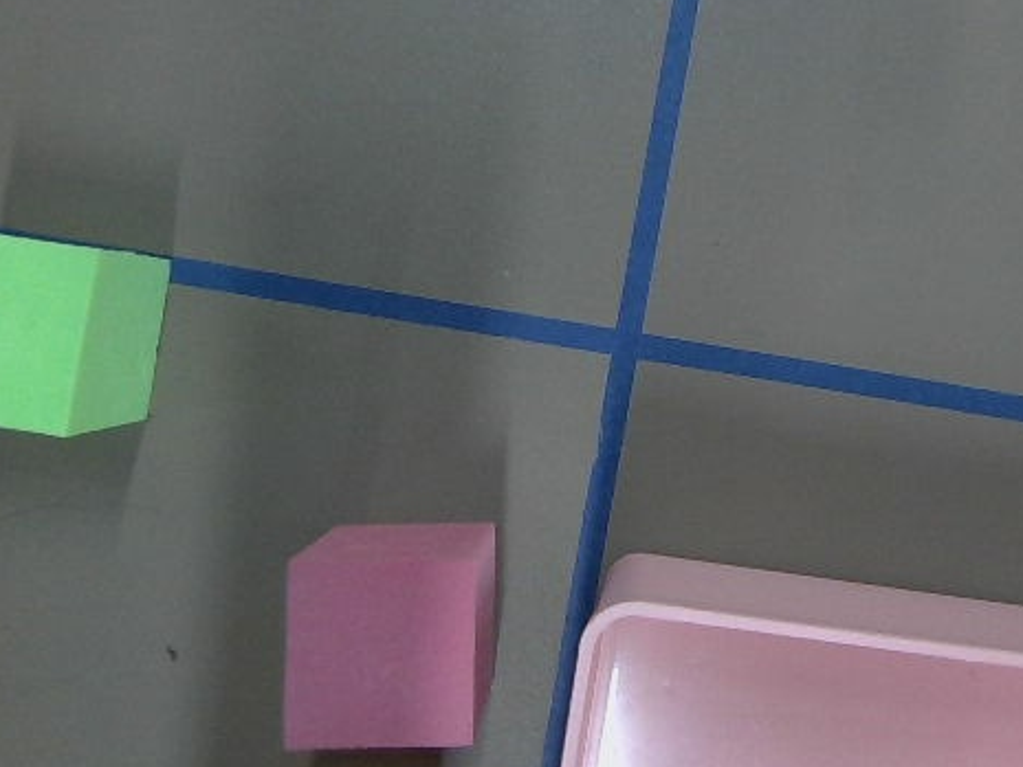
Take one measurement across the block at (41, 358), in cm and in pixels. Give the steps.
True size ~ 6.0 cm
Edges: (31, 431), (59, 242)
Apparent size = sqrt((59 - 31)**2 + (431 - 242)**2) = 191 px
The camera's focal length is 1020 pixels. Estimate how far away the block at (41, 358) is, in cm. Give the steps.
Distance from the camera = focal length * true size / apparent size = 1020 * 6.0 / 191 = 32.0 cm
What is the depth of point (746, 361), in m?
0.395
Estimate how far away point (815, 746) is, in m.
0.391
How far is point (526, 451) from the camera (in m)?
0.389
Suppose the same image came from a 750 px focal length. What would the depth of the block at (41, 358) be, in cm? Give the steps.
Distance from the camera = focal length * true size / apparent size = 750 * 6.0 / 191 = 23.6 cm
